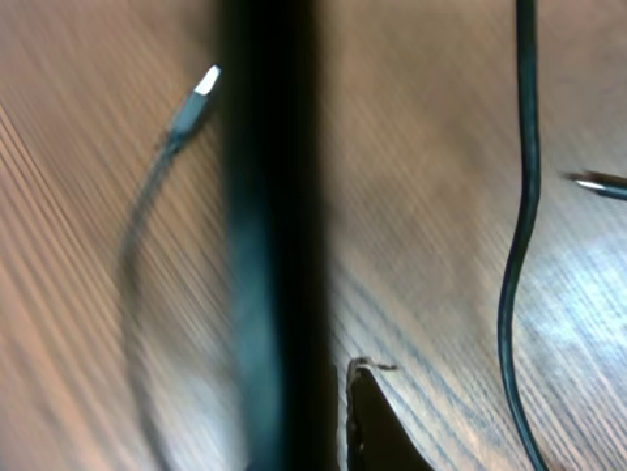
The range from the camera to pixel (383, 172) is 17.7 cm.
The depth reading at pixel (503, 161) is 16.0 cm.
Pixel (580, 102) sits 14.9 cm from the camera.
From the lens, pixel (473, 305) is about 16.9 cm away.
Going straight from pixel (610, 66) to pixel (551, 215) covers 5.7 cm.
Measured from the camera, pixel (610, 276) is 15.1 cm away.
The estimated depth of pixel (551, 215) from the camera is 15.6 cm.
